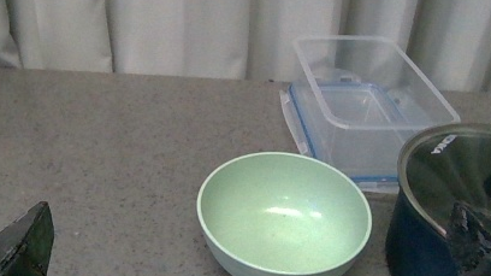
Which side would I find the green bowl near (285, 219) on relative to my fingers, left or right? Right
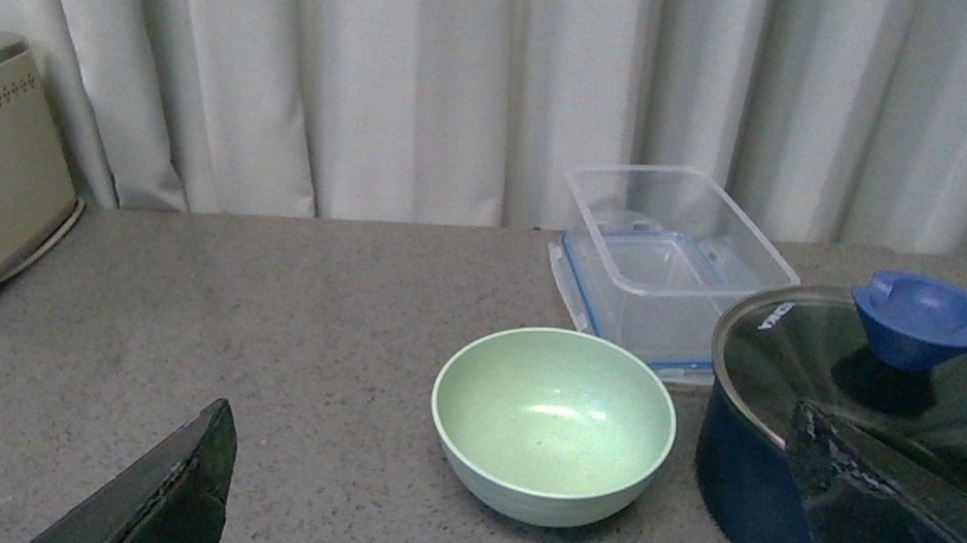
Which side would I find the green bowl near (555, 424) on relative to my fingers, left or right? Right
